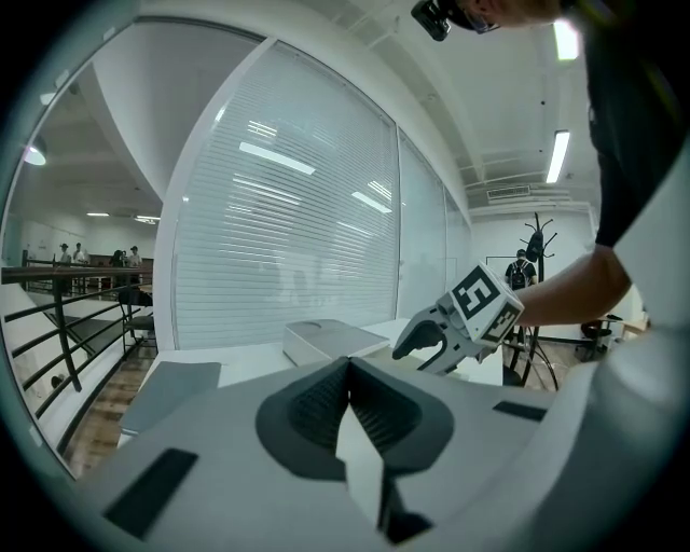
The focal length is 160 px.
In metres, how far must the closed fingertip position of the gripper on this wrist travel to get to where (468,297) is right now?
0.172

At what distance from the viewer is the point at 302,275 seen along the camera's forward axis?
1.947ft

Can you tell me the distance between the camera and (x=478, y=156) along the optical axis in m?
1.952

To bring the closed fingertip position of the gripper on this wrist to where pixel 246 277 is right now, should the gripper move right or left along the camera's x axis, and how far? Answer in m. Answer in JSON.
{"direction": "left", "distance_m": 0.320}

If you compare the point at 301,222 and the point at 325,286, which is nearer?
the point at 301,222

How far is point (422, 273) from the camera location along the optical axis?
4.051 feet

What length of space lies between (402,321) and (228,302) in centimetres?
89.1

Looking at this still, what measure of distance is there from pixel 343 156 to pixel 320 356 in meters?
0.849

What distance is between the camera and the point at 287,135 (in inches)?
20.20

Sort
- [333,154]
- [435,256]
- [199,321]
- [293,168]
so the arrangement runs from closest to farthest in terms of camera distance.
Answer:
[199,321], [293,168], [333,154], [435,256]

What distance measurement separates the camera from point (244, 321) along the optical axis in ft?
1.511

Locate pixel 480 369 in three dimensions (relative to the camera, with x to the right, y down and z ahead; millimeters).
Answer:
(394, 275, 355)

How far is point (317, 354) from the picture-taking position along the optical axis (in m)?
0.320

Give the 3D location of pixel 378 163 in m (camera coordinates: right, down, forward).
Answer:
(0.206, -0.695, 0.877)

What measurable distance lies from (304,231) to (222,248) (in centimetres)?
29.0

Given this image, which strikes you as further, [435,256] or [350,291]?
[435,256]

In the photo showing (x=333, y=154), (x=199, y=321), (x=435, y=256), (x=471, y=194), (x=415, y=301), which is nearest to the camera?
(x=199, y=321)

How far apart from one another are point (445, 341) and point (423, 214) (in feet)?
4.335

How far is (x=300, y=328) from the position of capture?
1.471ft

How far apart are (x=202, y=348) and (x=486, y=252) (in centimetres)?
414.0

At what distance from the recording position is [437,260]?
1.464m

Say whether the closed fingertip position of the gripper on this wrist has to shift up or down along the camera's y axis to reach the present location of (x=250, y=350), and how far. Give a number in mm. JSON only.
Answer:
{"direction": "down", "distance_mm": 170}

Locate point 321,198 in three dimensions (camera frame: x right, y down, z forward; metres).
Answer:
(-0.098, -0.320, 0.635)

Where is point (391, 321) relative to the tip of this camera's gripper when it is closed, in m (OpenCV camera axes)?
(0.268, 0.222, 0.817)

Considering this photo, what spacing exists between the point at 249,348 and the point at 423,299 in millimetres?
1256

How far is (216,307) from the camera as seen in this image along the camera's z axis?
40.6 centimetres

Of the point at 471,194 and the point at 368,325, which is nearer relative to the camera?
the point at 368,325
